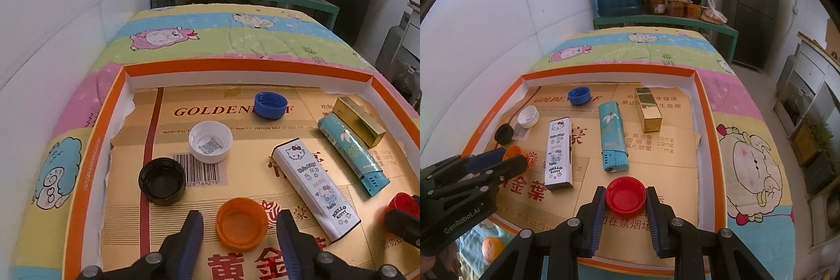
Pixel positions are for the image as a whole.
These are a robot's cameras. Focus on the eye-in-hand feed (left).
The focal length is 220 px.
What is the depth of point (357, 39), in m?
1.836
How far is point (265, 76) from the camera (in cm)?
22.2
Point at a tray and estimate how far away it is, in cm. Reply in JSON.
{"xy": [76, 195], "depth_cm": 9.8}
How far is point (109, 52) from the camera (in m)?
0.280
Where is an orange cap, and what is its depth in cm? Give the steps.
Pixel: (242, 223)
Edges: (242, 197), (242, 252)
Apparent span = 252 − 197 = 55 px
True span ≈ 3.2 cm
Depth = focal length × true span ÷ apparent span = 220 × 3.2 ÷ 55 = 12.8 cm
